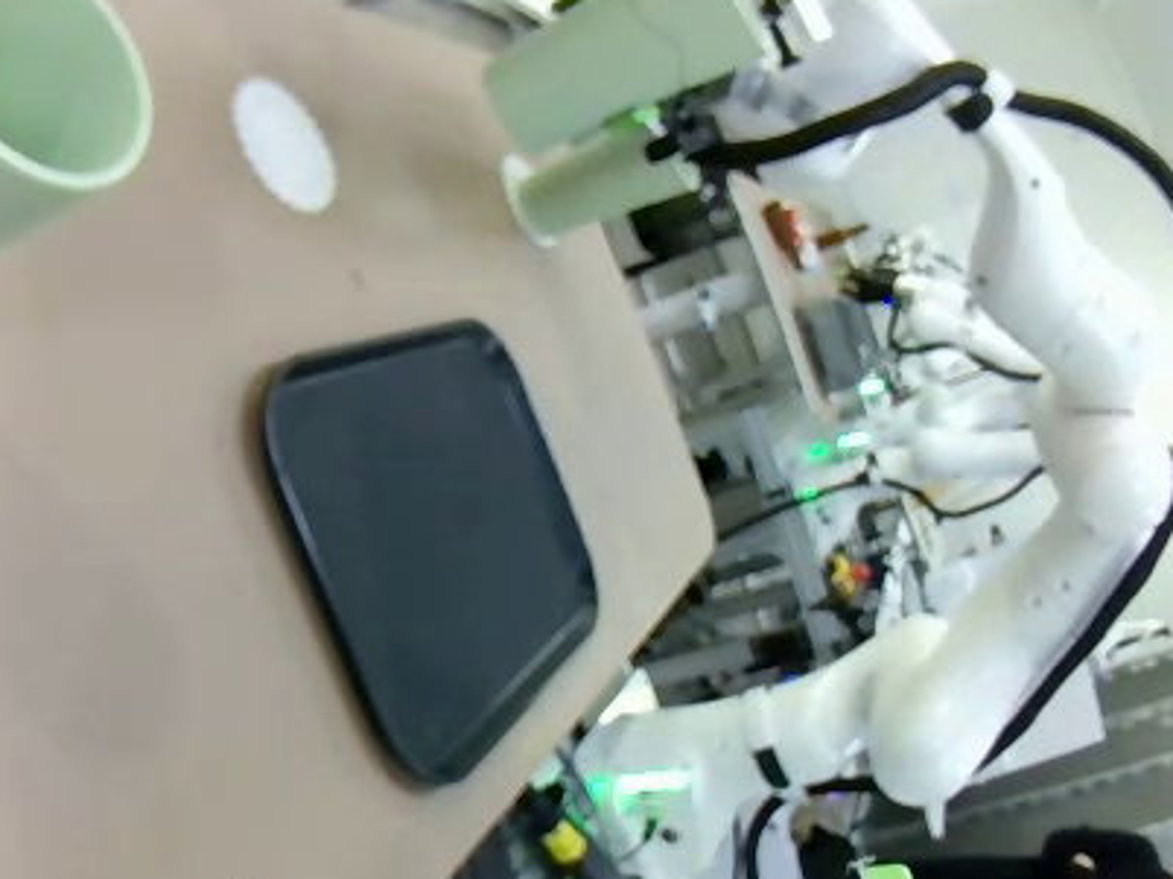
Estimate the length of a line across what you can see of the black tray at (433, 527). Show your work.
Real size ≈ 26.2 cm
Edge pixels: (362, 345), (511, 722)
Size in the image = √((511 − 362)² + (722 − 345)²) = 405 px
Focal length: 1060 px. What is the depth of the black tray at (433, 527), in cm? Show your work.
Distance = focal length × real size ÷ size in the image = 1060 × 26.2 ÷ 405 = 68.6 cm
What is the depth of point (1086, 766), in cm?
419.0
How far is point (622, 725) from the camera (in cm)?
117.4
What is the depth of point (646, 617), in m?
0.962
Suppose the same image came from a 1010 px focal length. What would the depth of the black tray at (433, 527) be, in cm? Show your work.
Distance = focal length × real size ÷ size in the image = 1010 × 26.2 ÷ 405 = 65.3 cm
